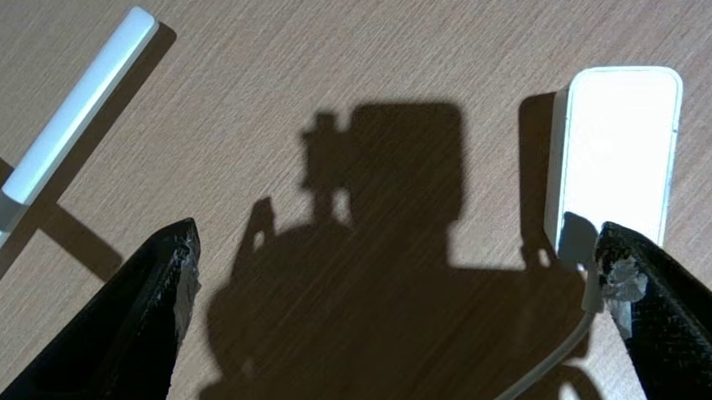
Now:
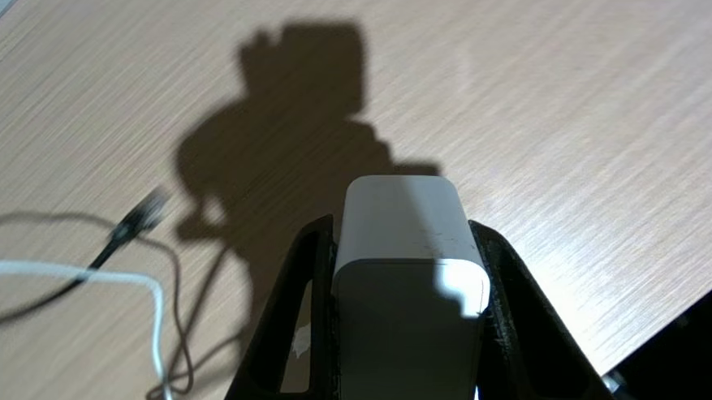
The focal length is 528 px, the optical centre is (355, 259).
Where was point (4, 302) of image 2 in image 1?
out of view
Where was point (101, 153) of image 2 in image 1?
out of view
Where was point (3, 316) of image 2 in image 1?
out of view
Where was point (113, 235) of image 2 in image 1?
out of view
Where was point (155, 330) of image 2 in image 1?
out of view
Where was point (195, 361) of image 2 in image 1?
out of view
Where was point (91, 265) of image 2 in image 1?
out of view
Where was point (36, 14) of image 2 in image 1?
out of view
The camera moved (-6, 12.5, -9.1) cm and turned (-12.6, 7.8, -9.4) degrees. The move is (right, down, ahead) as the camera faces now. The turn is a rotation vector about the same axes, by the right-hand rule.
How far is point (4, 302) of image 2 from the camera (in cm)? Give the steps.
Same point in image 1: out of view, so can't triangulate
Estimated depth ≈ 31.8 cm
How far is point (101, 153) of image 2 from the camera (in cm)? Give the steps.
Same point in image 1: out of view, so can't triangulate
Estimated depth ≈ 30.9 cm
